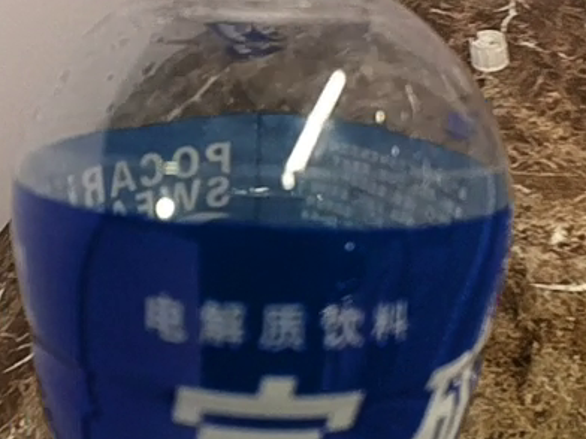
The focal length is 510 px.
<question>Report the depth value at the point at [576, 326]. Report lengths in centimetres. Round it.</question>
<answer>About 24 cm.</answer>
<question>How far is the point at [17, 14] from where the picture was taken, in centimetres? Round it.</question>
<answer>Roughly 53 cm from the viewpoint.</answer>
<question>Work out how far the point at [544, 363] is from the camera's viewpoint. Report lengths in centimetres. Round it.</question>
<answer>Roughly 24 cm.</answer>
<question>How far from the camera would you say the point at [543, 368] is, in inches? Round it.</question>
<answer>Approximately 9 in.</answer>
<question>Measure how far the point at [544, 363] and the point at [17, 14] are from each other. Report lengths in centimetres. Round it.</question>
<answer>approx 64 cm</answer>
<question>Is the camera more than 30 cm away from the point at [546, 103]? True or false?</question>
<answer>True.</answer>
